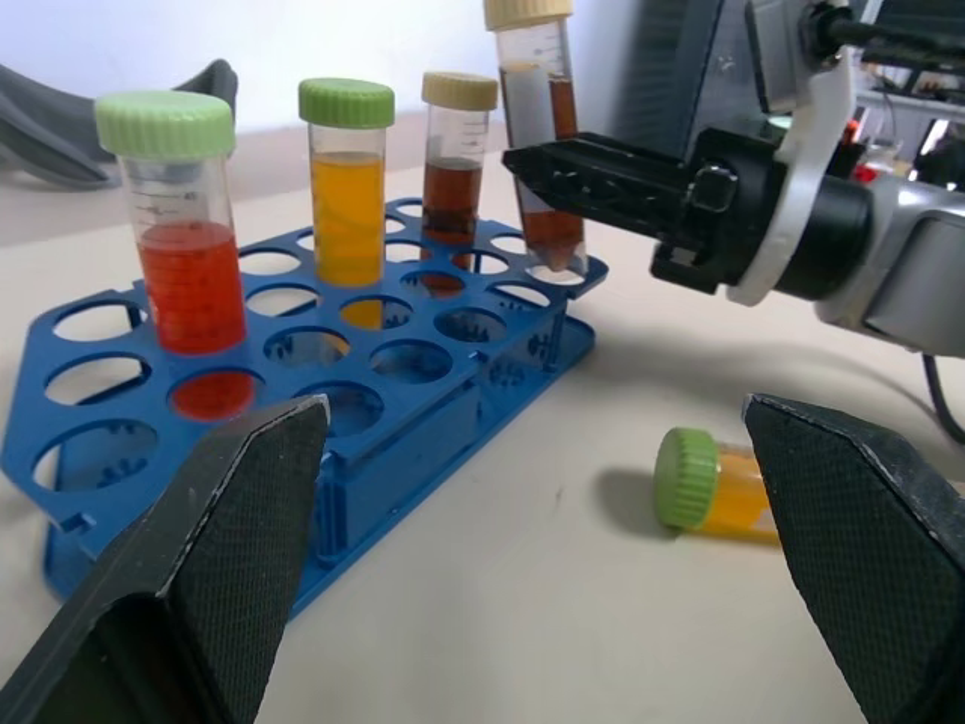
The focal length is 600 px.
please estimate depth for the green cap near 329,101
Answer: roughly 20.4 cm
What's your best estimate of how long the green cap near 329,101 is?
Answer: roughly 3.3 cm
